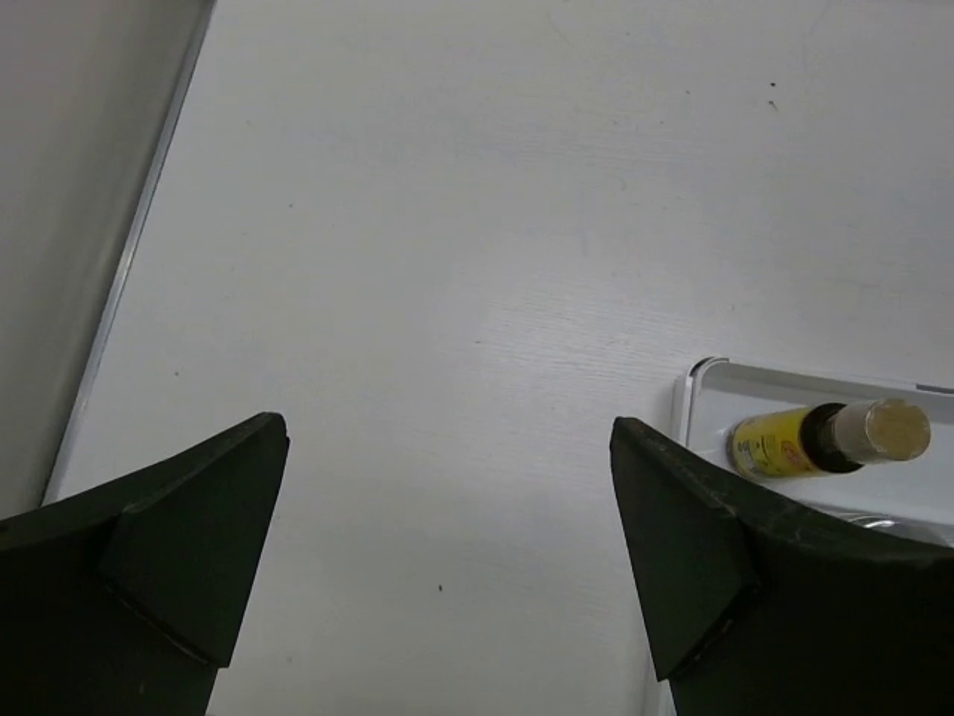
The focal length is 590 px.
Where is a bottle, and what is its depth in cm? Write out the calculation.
Pixel: (832, 439)
Opposite edges: (826, 403), (831, 473)
Apparent size = √((831 - 826)² + (473 - 403)²) = 70 px
Physical size ≈ 3.5 cm
Depth = focal length · physical size / apparent size = 590 · 3.5 / 70 = 29.5 cm
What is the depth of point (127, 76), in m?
0.529
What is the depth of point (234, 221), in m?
0.493
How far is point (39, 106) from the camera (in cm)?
45.2
